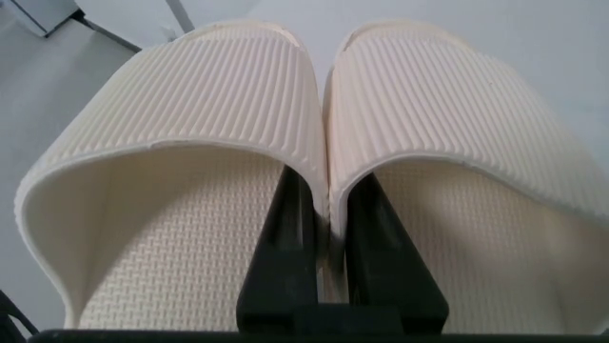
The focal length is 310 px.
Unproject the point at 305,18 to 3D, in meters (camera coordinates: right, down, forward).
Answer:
(0.004, -0.173, 0.358)

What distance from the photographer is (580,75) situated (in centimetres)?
27.8

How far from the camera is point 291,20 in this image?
0.360m

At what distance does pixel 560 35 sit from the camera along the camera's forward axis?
0.985 ft

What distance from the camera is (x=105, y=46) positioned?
1.640 meters

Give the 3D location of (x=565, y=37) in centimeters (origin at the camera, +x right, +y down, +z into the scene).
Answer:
(25.4, -12.7, 29.8)

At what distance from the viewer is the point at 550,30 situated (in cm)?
30.4

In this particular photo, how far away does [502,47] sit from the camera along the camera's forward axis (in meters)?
0.303

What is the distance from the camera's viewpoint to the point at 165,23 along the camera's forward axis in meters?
1.118

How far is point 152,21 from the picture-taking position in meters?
1.176

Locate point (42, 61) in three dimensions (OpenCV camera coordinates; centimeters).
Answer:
(-138.1, -57.3, 165.1)

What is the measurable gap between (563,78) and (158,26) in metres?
1.274

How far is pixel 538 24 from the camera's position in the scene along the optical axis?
0.310 metres
